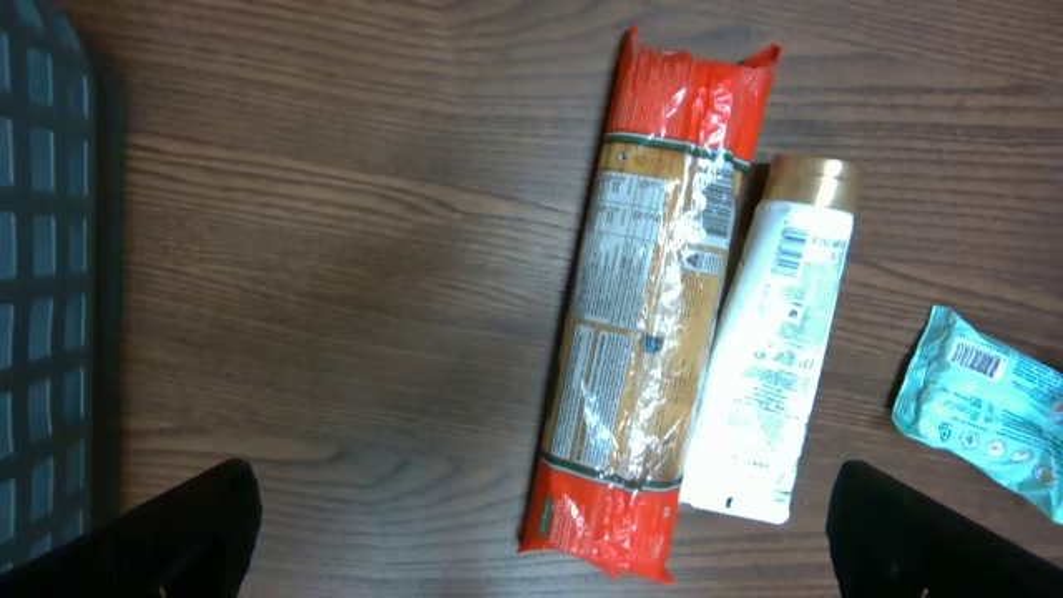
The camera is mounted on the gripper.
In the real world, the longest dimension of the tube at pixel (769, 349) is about 21.0 cm.
